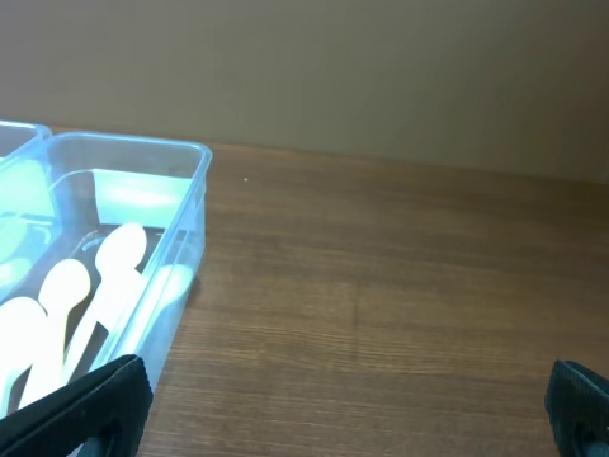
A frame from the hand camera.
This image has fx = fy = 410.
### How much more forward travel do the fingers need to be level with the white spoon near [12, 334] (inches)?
5.9 inches

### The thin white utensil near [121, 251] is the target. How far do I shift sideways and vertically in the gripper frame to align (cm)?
20.1 centimeters to the left / 9.9 centimeters down

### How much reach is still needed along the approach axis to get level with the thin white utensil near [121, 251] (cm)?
24.5 centimeters

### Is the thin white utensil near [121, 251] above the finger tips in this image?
yes

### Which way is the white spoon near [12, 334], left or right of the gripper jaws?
left

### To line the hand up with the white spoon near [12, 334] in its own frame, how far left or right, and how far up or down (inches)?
9.0 inches to the left / 4.4 inches down

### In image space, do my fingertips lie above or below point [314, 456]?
above

